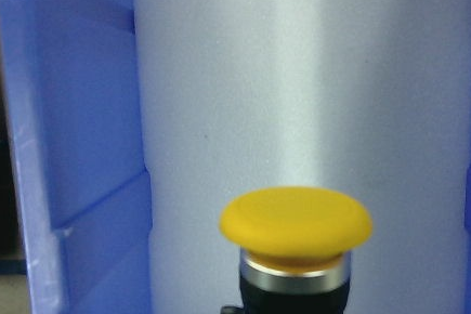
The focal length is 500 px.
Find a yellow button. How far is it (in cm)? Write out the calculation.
Position in the image: (290, 222)
Opposite edges: (220, 223), (370, 223)
Apparent size = 370 - 220 = 150 px
Actual size ≈ 4.2 cm
Depth = focal length × actual size / apparent size = 500 × 4.2 / 150 = 14.0 cm
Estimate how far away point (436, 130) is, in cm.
26.2
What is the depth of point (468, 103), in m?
0.259
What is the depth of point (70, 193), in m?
0.194
